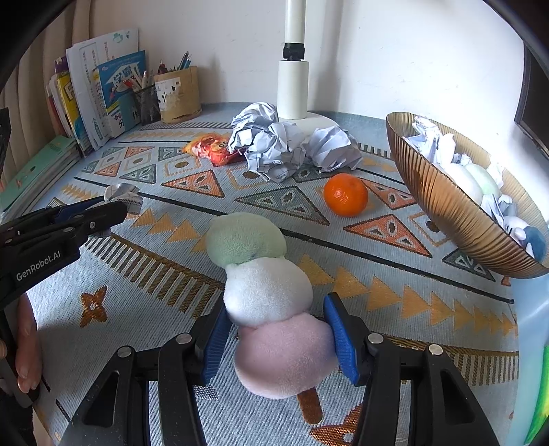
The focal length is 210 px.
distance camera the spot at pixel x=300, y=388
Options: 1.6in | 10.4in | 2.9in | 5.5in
2.9in
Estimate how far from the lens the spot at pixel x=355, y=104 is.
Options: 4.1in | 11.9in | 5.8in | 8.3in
11.9in
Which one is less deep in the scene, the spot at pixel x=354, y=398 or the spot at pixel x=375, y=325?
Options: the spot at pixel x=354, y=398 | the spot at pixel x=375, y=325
the spot at pixel x=354, y=398
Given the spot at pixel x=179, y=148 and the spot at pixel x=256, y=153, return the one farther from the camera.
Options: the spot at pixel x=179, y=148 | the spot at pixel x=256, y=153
the spot at pixel x=179, y=148
